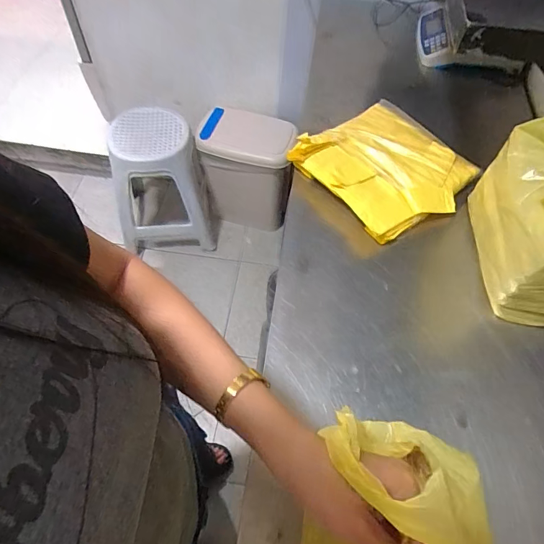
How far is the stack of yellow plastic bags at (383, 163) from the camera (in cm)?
74.7
